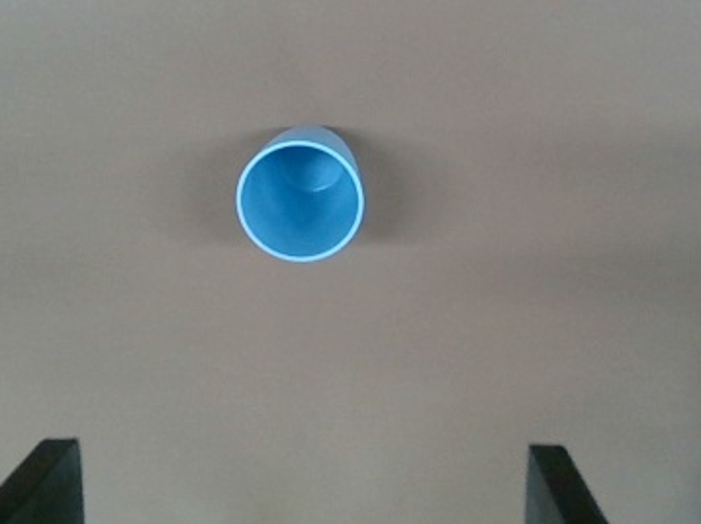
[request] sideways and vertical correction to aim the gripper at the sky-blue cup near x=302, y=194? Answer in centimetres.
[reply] 3.0 cm to the left, 0.6 cm up
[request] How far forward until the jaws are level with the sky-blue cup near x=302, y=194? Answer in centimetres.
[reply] 41.2 cm
